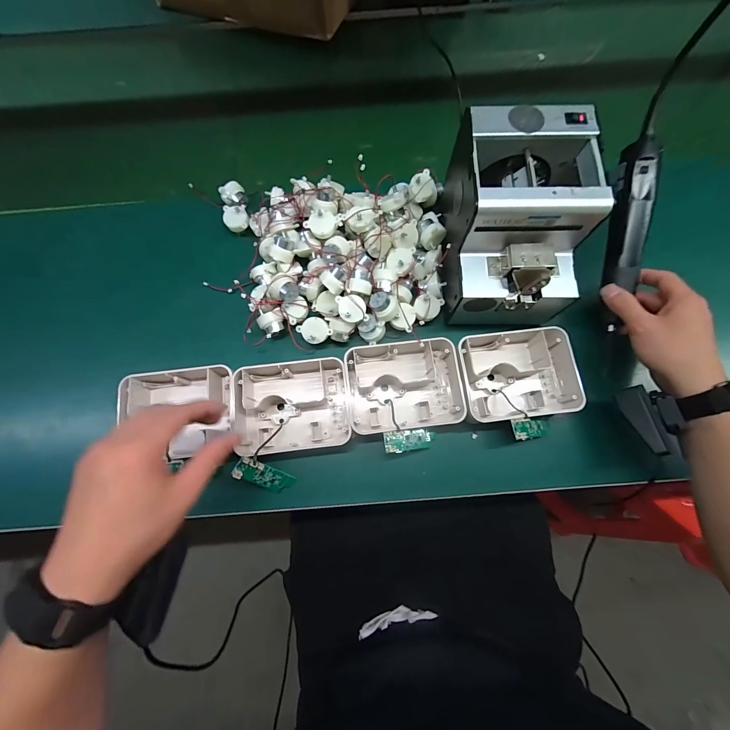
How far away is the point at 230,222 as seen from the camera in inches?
17.25

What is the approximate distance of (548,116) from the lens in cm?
31.2

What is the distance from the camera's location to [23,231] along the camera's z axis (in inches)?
19.47

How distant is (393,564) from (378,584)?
1.28 inches

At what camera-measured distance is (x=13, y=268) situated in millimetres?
486

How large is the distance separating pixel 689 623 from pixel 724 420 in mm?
952

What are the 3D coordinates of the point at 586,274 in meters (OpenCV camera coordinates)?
(0.273, -0.111, 0.396)

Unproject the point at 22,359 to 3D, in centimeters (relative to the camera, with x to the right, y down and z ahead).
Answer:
(-52.1, -0.9, 49.0)

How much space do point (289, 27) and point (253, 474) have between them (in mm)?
748

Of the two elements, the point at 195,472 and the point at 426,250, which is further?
the point at 426,250

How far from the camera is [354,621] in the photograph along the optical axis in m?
0.418

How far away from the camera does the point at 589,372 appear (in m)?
0.395

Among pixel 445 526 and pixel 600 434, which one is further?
pixel 445 526

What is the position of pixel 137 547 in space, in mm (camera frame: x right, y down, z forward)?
(-157, 126, 222)

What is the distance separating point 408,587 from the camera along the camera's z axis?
0.438 m

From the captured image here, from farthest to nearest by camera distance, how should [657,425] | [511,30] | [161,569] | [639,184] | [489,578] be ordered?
[511,30], [489,578], [639,184], [657,425], [161,569]

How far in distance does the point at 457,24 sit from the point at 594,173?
0.564 m

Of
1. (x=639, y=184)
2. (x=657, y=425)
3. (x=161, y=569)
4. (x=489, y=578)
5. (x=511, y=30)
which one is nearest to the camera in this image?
(x=161, y=569)

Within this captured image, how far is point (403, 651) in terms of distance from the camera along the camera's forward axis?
1.325 feet

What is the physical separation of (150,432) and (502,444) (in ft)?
1.157

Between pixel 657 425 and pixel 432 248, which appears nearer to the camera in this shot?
pixel 657 425

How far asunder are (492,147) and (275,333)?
317 mm

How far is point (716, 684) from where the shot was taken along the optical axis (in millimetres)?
796
